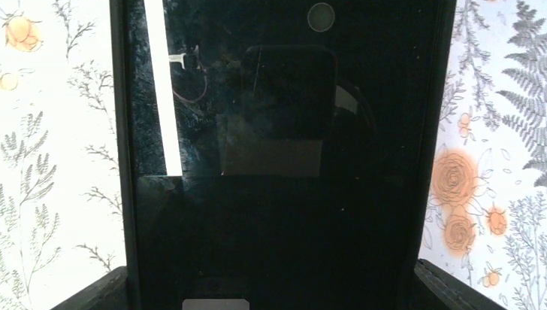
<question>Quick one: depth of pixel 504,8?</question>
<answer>26.9 centimeters from the camera.</answer>
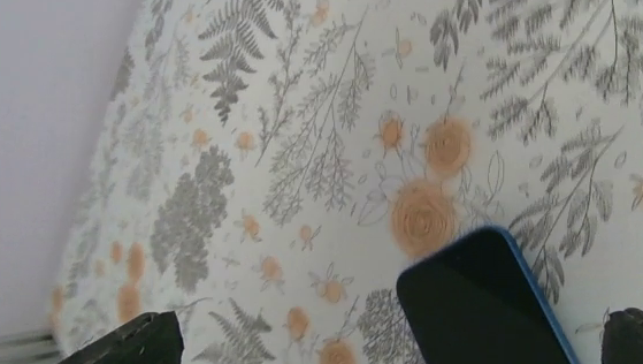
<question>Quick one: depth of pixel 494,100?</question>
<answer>23.9 centimeters from the camera.</answer>
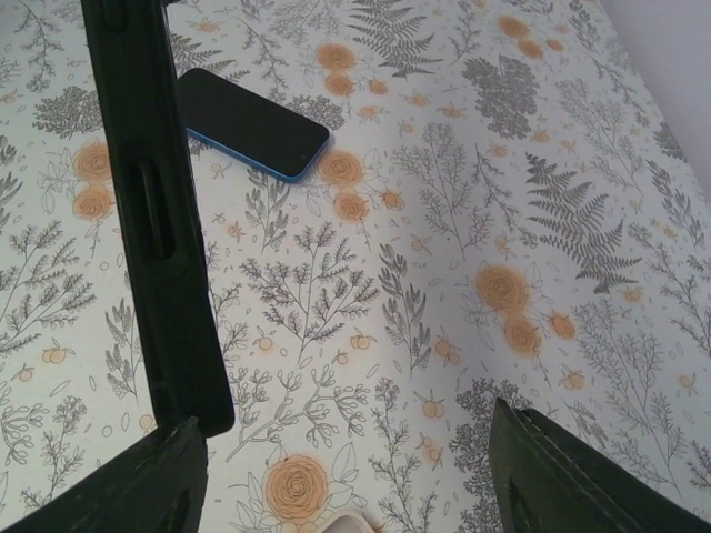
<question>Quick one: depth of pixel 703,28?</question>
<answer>51.3 centimeters from the camera.</answer>
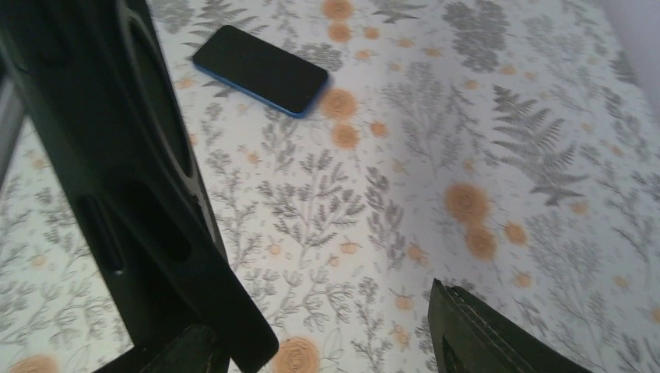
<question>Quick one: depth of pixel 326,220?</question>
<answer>32.1 centimeters from the camera.</answer>
